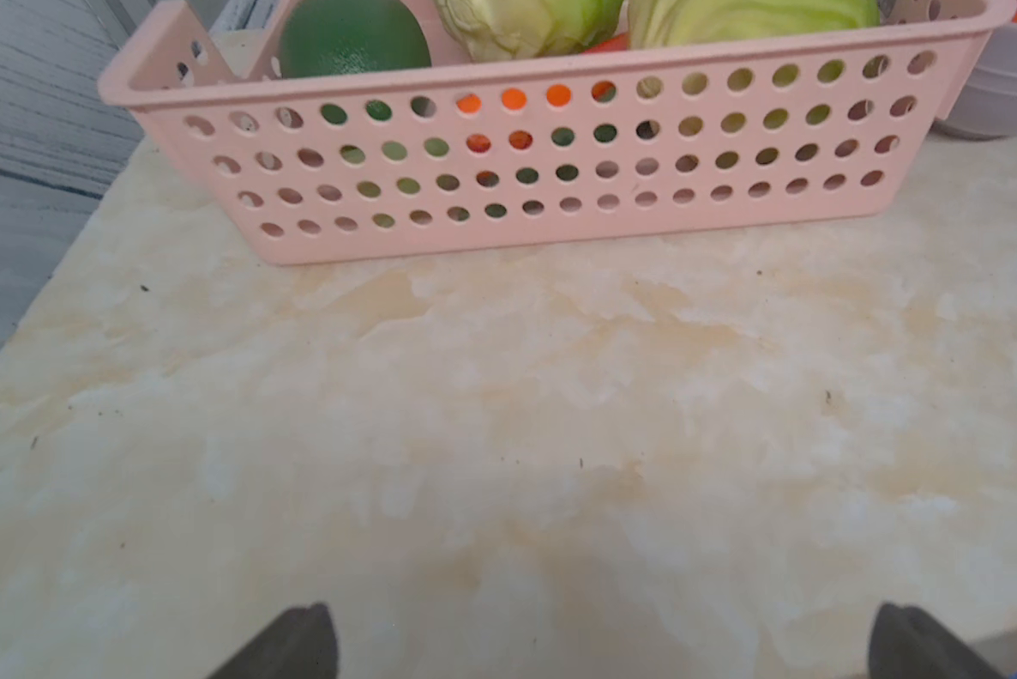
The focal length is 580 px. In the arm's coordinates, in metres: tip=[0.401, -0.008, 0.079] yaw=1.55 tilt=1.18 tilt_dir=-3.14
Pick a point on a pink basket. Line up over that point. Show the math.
Pink basket: pixel (755, 130)
Going straight down, the gripper lands at: (584, 673)
Error right in the image ≈ 0.063 m
Error up in the image ≈ 0.141 m
Image right, in the arm's axes = (cos(yaw), sin(yaw)) = (cos(1.55), sin(1.55)) = (0.021, 1.000)
Image up, in the arm's axes = (-sin(yaw), cos(yaw)) = (-1.000, 0.021)
Move = error right · image right + error up · image up = 0.063 · (0.021, 1.000) + 0.141 · (-1.000, 0.021) = (-0.140, 0.066) m
Target = tip + move = (0.401, -0.008) + (-0.140, 0.066) = (0.261, 0.058) m
Length of the move = √((-0.140)² + 0.066²) = 0.155 m
Already lined up (within 0.02 m)? 0.155 ≥ 0.02, so no
